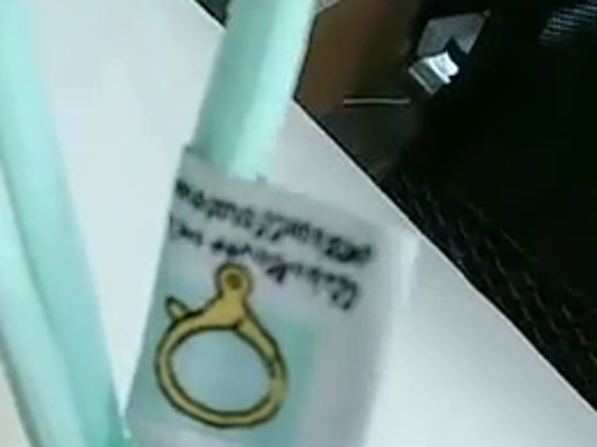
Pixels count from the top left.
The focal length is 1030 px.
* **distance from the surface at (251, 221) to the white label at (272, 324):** 1 cm
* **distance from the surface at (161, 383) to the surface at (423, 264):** 44 cm
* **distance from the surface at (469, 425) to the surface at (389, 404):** 4 cm
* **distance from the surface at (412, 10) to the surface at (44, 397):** 170 cm
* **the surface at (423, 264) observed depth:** 55 cm
